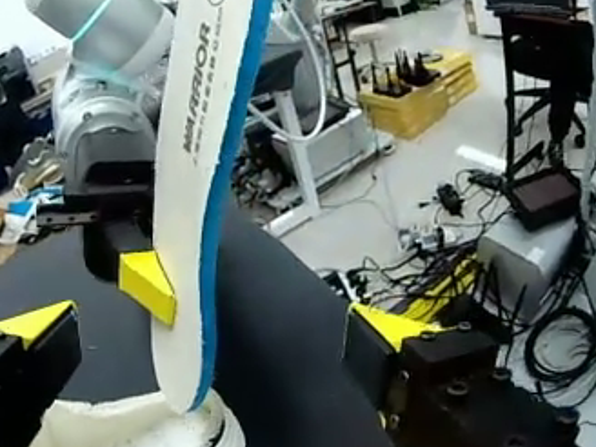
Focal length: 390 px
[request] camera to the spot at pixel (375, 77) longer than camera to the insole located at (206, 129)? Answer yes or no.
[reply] Yes
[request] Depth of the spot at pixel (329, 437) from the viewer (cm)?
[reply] 25.0 centimetres
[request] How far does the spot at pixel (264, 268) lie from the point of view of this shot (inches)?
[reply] 16.4 inches
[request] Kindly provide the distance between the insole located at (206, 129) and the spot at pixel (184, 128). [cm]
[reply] 2.0 centimetres
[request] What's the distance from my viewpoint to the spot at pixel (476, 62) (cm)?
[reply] 291.8 centimetres
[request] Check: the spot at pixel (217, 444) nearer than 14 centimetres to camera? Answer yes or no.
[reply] No
